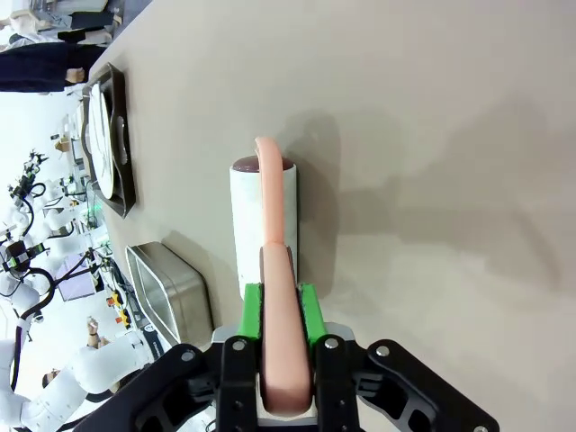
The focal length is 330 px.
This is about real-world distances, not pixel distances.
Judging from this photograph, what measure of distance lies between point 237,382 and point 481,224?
0.13m

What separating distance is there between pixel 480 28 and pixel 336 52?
88 millimetres

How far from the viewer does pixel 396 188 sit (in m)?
0.17

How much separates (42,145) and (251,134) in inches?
175.04

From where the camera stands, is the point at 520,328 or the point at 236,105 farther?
the point at 236,105

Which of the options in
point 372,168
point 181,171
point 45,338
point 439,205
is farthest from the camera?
point 45,338

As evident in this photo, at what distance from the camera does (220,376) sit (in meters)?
0.10

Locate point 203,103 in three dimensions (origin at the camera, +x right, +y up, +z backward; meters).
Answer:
(-0.084, 0.117, -0.298)

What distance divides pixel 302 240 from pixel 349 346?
139 mm

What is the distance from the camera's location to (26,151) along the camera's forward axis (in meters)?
3.10

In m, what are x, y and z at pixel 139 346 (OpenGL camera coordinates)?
(-0.430, -0.355, -0.821)

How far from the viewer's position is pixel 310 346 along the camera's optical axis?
0.11 meters

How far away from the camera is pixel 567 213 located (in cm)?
10.7

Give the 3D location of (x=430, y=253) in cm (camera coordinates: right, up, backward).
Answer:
(7.8, -1.7, -16.8)

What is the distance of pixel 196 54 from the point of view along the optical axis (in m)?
0.29

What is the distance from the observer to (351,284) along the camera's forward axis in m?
0.22

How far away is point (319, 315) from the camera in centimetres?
12.5

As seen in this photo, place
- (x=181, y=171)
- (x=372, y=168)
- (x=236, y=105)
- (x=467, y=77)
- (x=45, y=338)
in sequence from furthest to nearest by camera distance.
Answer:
(x=45, y=338), (x=181, y=171), (x=236, y=105), (x=372, y=168), (x=467, y=77)

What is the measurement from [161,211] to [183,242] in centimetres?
7.2

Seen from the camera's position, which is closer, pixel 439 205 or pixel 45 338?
pixel 439 205

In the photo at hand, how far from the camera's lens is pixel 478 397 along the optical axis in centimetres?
15.9

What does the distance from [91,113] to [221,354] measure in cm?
76.2

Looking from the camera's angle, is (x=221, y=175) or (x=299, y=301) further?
(x=221, y=175)
